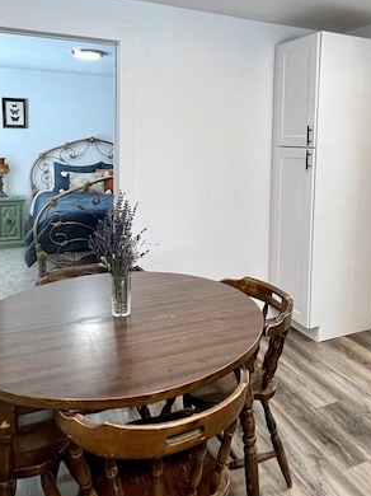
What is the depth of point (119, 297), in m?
1.77
